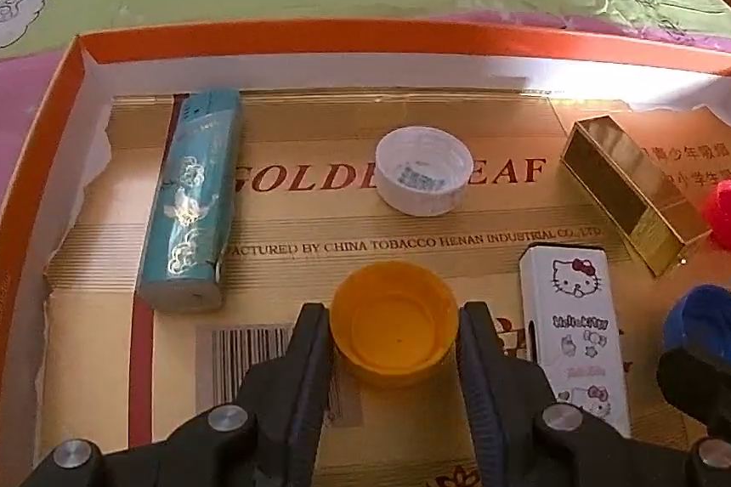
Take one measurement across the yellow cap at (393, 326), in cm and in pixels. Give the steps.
Real size ≈ 3.0 cm
Endpoints: (393, 261), (393, 387)
Size in pixels = 387 - 261 = 126 px
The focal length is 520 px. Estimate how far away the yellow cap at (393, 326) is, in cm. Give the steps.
Depth = focal length · real size / size in pixels = 520 · 3.0 / 126 = 12.4 cm
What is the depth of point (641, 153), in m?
0.17
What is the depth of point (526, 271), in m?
0.14
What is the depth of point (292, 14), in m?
0.23
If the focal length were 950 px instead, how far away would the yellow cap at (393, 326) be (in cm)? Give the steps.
Depth = focal length · real size / size in pixels = 950 · 3.0 / 126 = 22.6 cm
